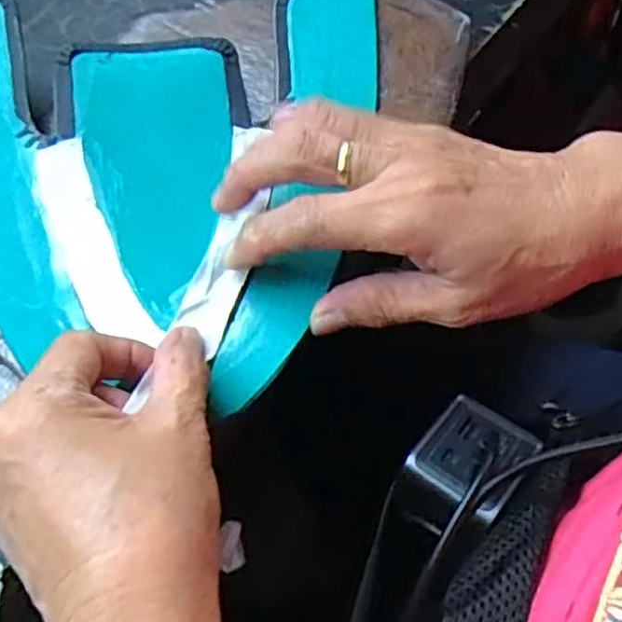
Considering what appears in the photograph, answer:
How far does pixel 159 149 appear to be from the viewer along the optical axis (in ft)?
1.079

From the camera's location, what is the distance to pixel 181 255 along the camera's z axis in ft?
1.036

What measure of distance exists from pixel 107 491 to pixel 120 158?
0.168 metres

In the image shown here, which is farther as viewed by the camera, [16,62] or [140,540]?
[16,62]

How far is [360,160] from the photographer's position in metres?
0.271

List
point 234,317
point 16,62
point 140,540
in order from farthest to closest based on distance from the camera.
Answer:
point 16,62 > point 234,317 > point 140,540

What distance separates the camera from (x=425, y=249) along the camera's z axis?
0.265 m

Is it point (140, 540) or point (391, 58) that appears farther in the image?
point (391, 58)

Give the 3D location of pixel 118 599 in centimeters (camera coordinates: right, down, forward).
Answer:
(-5.4, 8.0, 20.2)

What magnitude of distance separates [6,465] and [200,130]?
0.590 feet

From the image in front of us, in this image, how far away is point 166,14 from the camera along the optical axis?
0.379 m

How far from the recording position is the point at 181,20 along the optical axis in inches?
14.90

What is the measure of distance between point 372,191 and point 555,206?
6.7cm

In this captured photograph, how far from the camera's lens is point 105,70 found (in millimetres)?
333

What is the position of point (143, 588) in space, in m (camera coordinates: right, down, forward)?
(-0.047, 0.078, 0.203)

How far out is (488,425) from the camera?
0.340 meters

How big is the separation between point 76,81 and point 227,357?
0.148m

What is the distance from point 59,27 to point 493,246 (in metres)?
0.281

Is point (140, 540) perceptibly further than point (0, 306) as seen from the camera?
No

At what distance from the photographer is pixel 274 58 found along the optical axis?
1.187ft

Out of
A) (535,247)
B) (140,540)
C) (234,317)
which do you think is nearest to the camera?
(140,540)

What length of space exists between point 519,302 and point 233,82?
17.1 cm

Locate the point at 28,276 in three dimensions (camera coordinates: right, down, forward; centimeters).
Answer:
(-12.3, -1.5, 31.3)
